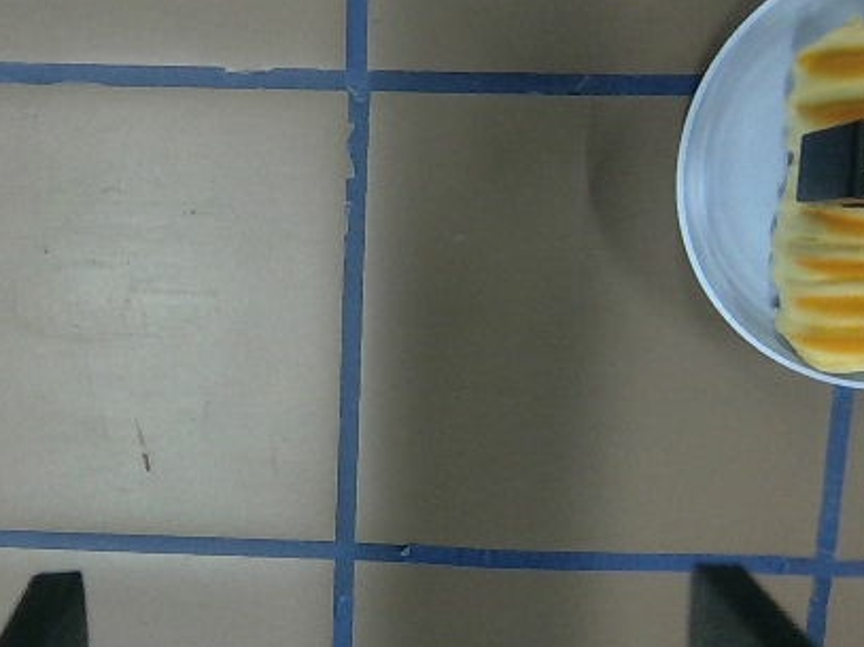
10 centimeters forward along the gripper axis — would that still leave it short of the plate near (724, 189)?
Yes.

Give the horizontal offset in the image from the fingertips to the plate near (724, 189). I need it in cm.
Right by 18.5 centimeters.

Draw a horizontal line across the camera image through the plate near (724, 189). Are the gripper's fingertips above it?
No.

